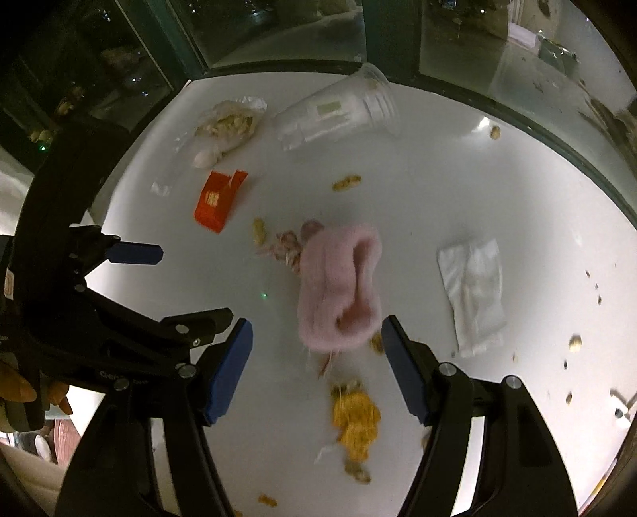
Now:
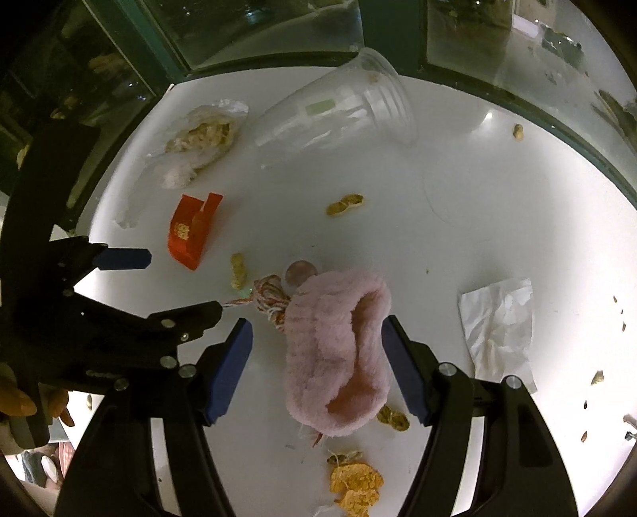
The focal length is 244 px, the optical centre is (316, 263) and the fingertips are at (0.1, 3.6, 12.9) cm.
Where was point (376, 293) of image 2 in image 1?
[371, 239]
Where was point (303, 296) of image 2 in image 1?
[315, 241]
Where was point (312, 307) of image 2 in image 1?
[322, 248]
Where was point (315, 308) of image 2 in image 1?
[324, 248]
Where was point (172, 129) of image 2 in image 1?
[202, 117]
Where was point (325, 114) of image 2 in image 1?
[332, 113]
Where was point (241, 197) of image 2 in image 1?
[262, 174]
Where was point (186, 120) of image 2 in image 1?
[214, 111]
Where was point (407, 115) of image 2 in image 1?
[396, 115]
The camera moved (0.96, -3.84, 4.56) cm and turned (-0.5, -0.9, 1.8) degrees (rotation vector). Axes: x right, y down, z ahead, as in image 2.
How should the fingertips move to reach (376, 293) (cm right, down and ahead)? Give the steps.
Same point in image 1: (371, 239)
Lens distortion: small
With the camera's turn undone = (371, 239) rotated by (0.5, 0.9, -1.8) degrees = (374, 235)
Shift in y = 235 - 293 = -58 px
Pixels from centre = 235 - 263 = -28 px
Depth = (focal length * move down - pixels from centre * move ahead) / shift = (244 * (-3.84) - (-28) * 4.56) / (-58) = (-936.96 - (-127.68)) / (-58) = -809.28 / (-58) = 14.0 cm
Right of the camera = (x - centre x) * depth / focal length = (376 - 316) * 14.0 / 244 = 3.4 cm
Down from the camera = (y - centre y) * depth / focal length = (293 - 263) * 14.0 / 244 = 1.7 cm
Offset = (right, down, depth) - fingertips = (3.4, 1.7, 14.0) - (0.1, 3.6, 12.9) = (3.3, -1.9, 1.1) cm
If I closed now, would that point be between the fingertips? maybe
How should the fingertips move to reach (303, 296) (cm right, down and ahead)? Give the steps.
Same point in image 1: (315, 241)
Lens distortion: small
With the camera's turn undone = (315, 241) rotated by (0.5, 0.9, -1.8) degrees = (318, 239)
Shift in y = 239 - 296 = -57 px
Pixels from centre = 239 - 263 = -24 px
Depth = (focal length * move down - pixels from centre * move ahead) / shift = (244 * (-3.84) - (-24) * 4.56) / (-57) = (-936.96 - (-109.44)) / (-57) = -827.52 / (-57) = 14.5 cm
Right of the camera = (x - centre x) * depth / focal length = (303 - 316) * 14.5 / 244 = -0.8 cm
Down from the camera = (y - centre y) * depth / focal length = (296 - 263) * 14.5 / 244 = 2.0 cm
Offset = (right, down, depth) - fingertips = (-0.8, 2.0, 14.5) - (0.1, 3.6, 12.9) = (-0.9, -1.6, 1.6) cm
If I closed now, would that point be between the fingertips? no
